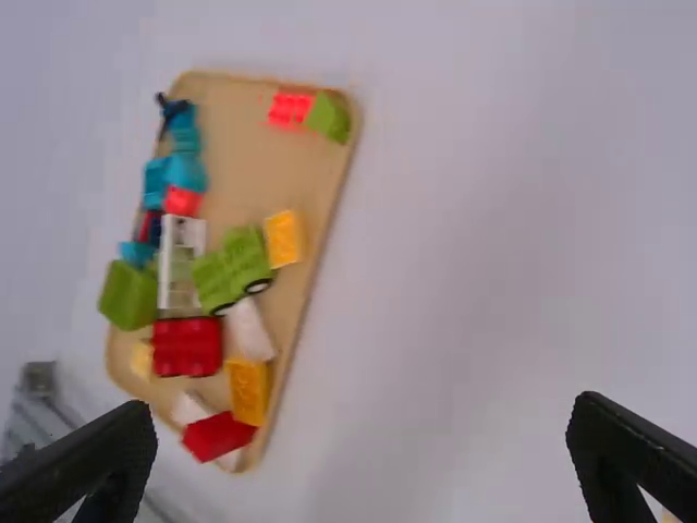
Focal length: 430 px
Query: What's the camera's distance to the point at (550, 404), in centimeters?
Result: 29.0 centimeters
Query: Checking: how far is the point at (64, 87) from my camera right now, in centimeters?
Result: 62.6 centimeters
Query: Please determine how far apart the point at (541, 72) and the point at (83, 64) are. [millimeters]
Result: 626 millimeters
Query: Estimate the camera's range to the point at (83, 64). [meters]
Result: 0.606 meters
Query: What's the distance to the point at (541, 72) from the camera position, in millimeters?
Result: 307 millimeters
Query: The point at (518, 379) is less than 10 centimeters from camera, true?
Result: no
